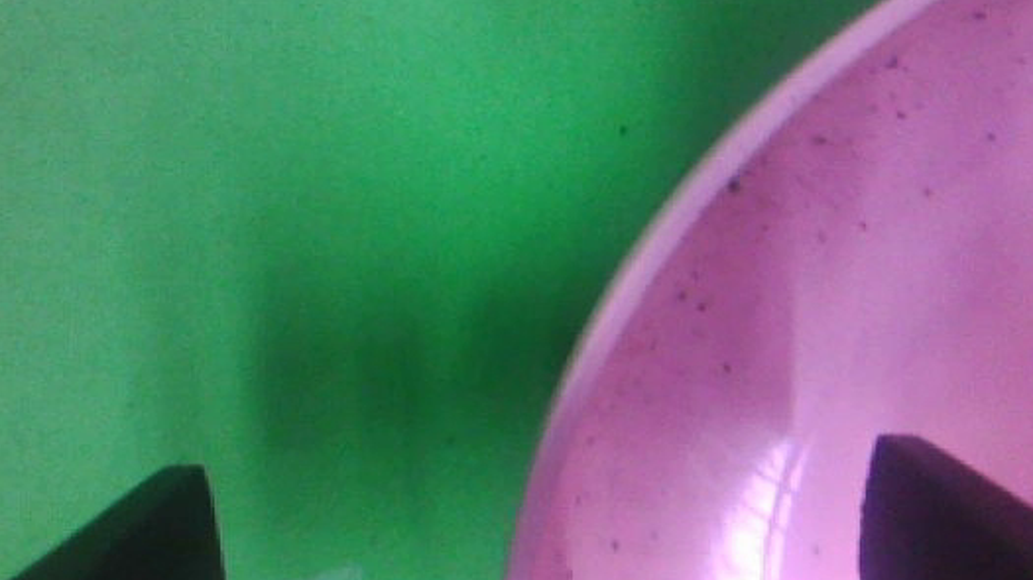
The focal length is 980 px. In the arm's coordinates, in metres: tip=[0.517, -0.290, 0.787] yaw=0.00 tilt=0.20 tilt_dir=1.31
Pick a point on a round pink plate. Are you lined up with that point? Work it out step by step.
Round pink plate: at (874, 284)
Spot straight below the gripper: (510, 455)
Error right in the image ≈ 0.051 m
Error up in the image ≈ 0.026 m
Image right, in the arm's axes = (cos(yaw), sin(yaw)) = (cos(0.00), sin(0.00)) = (1.000, 0.000)
Image up, in the arm's axes = (-sin(yaw), cos(yaw)) = (0.000, 1.000)
Move = error right · image right + error up · image up = 0.051 · (1.000, 0.000) + 0.026 · (0.000, 1.000) = (0.051, 0.026) m
Target = tip + move = (0.517, -0.290) + (0.051, 0.026) = (0.568, -0.264) m
Distance to move = √(0.051² + 0.026²) = 0.057 m
Lined up (within 0.02 m)? 0.057 ≥ 0.02, so no
